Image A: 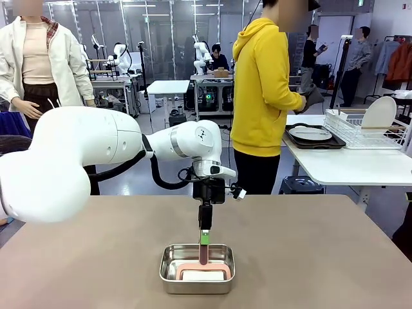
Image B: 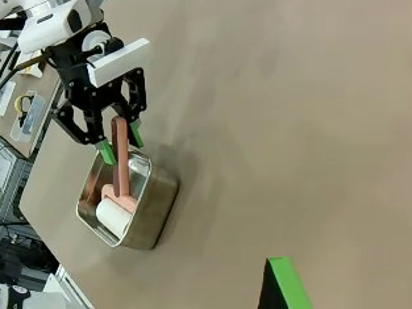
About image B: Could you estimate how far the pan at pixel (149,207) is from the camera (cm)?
58.7cm, roughly.
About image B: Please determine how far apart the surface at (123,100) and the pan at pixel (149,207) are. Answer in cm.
Around 13.9cm.
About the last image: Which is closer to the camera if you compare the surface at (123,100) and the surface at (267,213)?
That would be the surface at (267,213).
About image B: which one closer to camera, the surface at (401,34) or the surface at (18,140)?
It looks like the surface at (401,34) is nearer.
